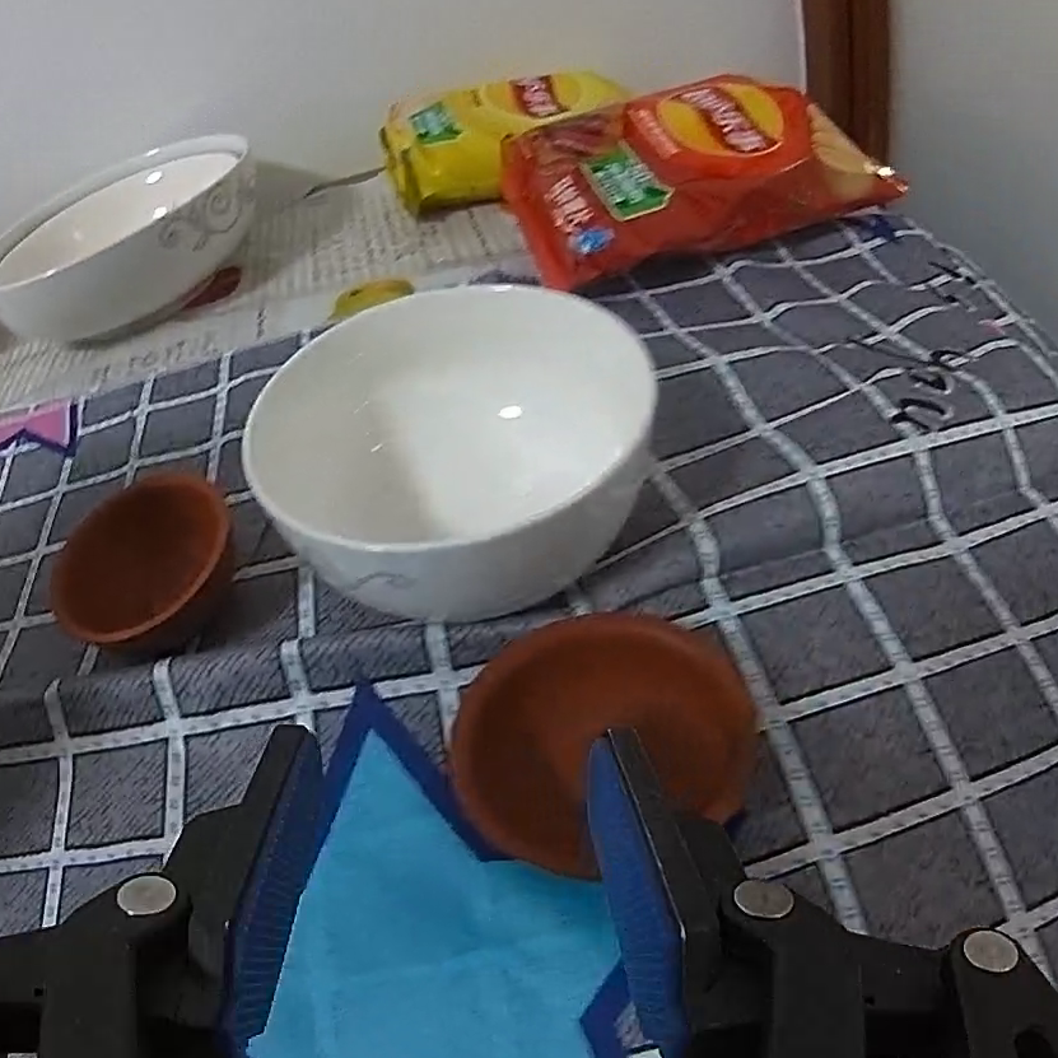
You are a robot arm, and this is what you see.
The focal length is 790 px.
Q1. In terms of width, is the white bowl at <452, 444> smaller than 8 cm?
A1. no

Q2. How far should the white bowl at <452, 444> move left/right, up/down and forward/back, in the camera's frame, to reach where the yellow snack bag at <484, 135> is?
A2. right 1.8 cm, up 20.7 cm, forward 14.6 cm

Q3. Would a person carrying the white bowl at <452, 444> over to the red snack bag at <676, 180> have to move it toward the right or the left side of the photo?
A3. right

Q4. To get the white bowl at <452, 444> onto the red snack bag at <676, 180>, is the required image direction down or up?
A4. up

